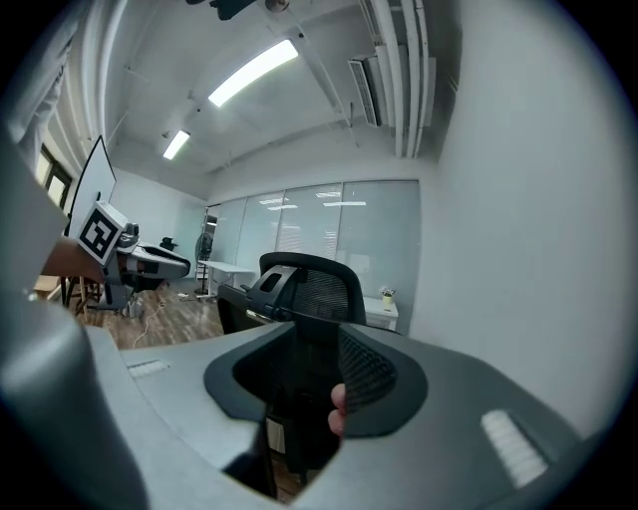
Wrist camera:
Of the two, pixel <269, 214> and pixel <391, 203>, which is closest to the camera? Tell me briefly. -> Pixel <391, 203> is nearer the lens.
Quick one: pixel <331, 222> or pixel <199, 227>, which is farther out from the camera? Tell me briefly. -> That would be pixel <199, 227>.
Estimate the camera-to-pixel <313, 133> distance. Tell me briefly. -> Roughly 2.48 metres.
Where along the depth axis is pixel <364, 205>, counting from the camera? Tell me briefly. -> That's 1.97 metres.
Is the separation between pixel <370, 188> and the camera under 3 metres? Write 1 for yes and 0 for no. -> 1
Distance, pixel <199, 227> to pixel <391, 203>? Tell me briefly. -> I'd say 4.98 metres.
